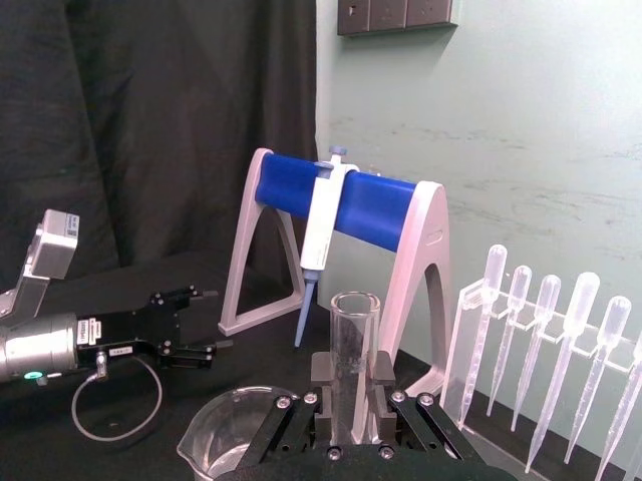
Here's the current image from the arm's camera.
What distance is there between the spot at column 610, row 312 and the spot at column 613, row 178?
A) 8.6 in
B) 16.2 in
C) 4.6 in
B) 16.2 in

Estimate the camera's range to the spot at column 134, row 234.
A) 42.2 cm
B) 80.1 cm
B) 80.1 cm

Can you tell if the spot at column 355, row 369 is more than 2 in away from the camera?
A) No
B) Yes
B) Yes

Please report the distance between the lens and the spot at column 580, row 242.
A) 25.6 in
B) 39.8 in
A) 25.6 in

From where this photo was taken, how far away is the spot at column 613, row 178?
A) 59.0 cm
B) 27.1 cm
A) 59.0 cm

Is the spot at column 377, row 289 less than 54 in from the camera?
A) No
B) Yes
B) Yes

